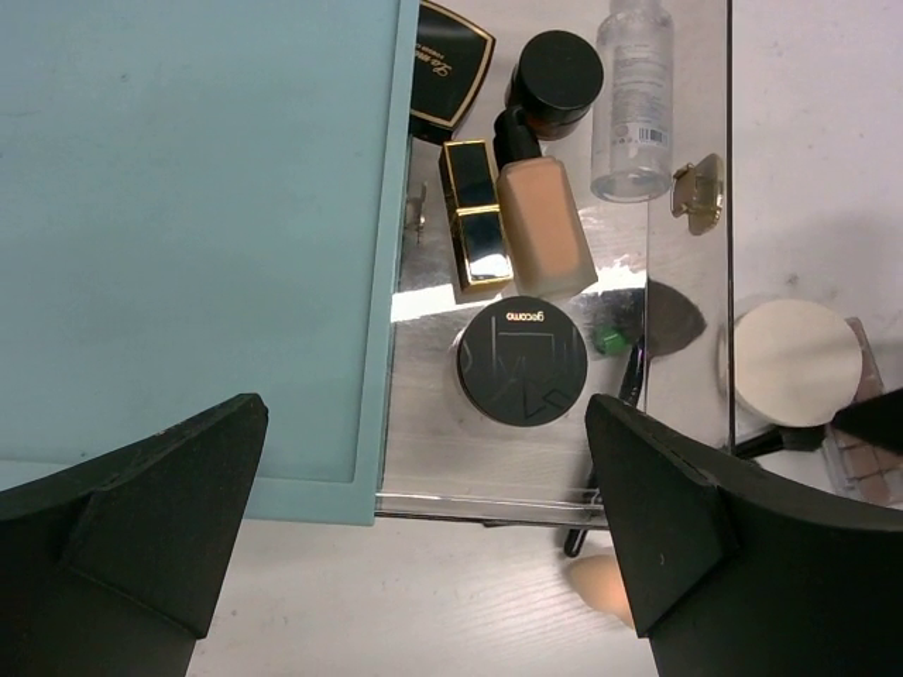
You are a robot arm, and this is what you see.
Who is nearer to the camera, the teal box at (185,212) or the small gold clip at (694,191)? teal box
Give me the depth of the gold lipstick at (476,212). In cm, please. 27.2
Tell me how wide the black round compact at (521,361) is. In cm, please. 6.3
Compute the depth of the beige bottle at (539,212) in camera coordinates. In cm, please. 26.9
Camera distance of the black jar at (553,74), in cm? 27.9
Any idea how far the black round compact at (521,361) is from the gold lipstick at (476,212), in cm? 7.7
